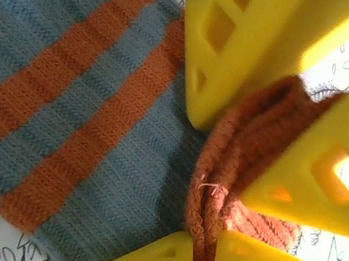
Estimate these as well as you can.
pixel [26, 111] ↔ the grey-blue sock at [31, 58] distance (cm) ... 1.4
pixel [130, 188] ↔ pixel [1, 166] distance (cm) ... 3.1
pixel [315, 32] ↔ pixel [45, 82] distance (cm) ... 7.2
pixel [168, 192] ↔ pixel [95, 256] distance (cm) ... 2.5
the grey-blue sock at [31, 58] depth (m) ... 0.094
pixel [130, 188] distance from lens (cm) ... 9.9
